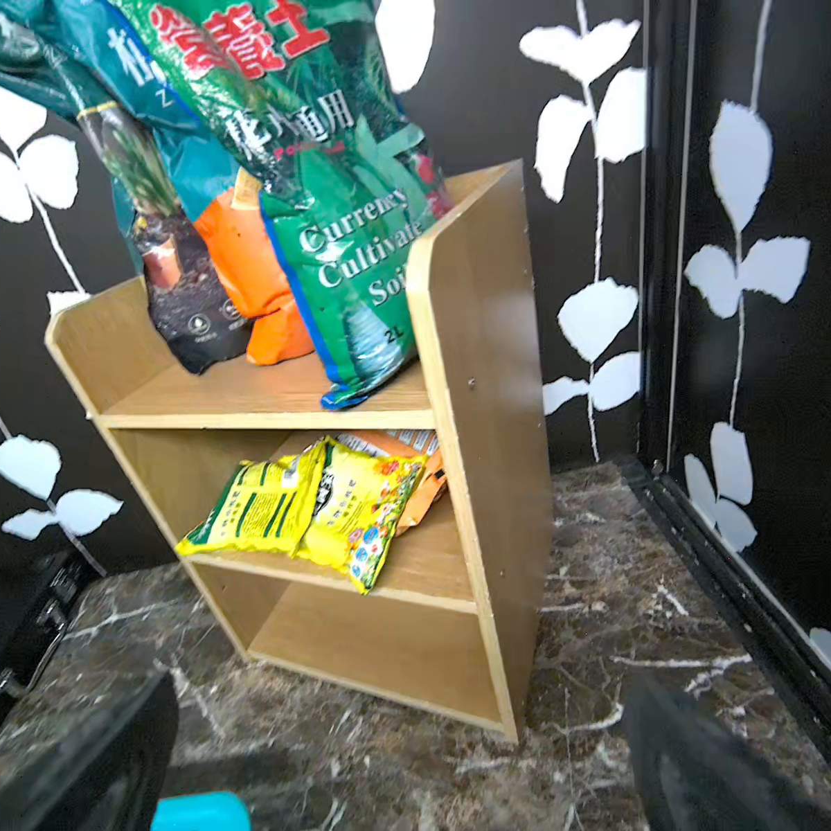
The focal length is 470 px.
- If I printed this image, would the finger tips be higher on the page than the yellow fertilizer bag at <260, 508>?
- No.
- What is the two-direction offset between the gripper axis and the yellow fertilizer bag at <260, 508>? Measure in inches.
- 4.9 inches left; 6.4 inches down.
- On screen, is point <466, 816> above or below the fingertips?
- Below.
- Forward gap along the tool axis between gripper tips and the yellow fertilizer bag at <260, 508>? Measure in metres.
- 0.285 metres forward.
